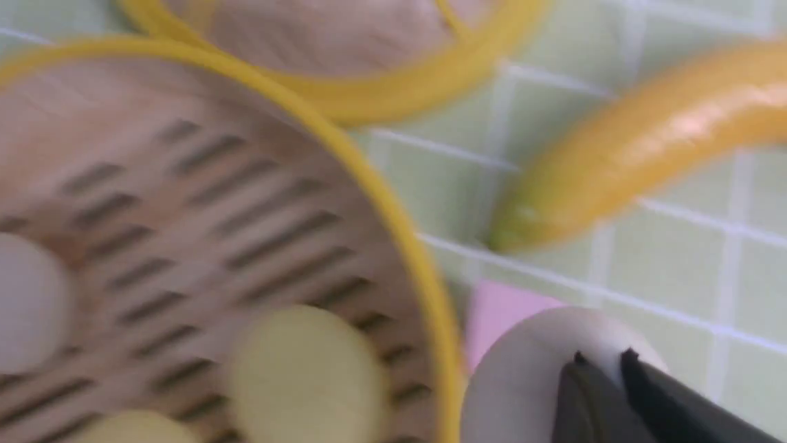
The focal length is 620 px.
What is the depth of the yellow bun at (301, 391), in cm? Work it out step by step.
Real size: about 5.6 cm
Opposite edges: (232, 396), (387, 385)
Size in pixels = sqrt((387 - 232)^2 + (396 - 385)^2) = 155 px
Distance = focal length * real size / size in pixels = 620 * 5.6 / 155 = 22.4 cm
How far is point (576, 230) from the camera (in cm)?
22.5
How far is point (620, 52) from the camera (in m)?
0.243
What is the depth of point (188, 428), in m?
0.242
